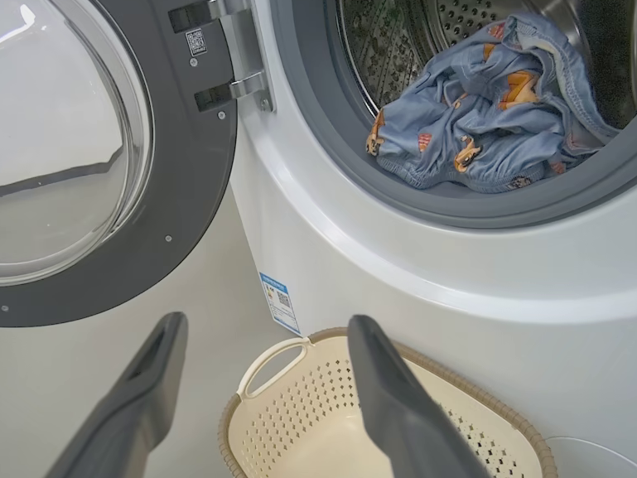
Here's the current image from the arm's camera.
1. How far off is the surface at (313, 463) from whoever took this picture? Use a full sentence.
The surface at (313, 463) appears at a camera distance of 49.2 centimetres.
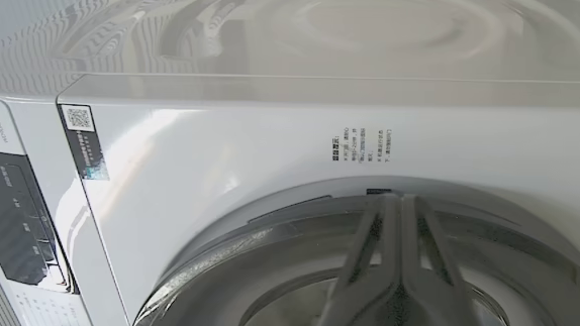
2. How far off is the surface at (60, 208) from whoever took this picture? Use a full sentence.
The surface at (60, 208) appears at a camera distance of 39.1 centimetres.
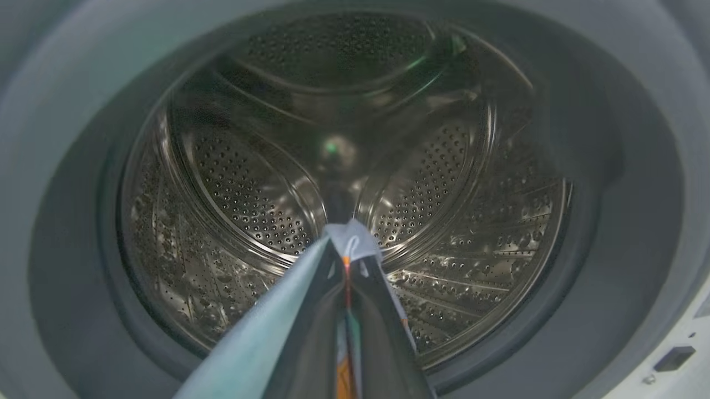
3. How far off is the surface at (521, 367) from whoever took this picture? Use a full sentence.
The surface at (521, 367) appears at a camera distance of 18.9 centimetres.
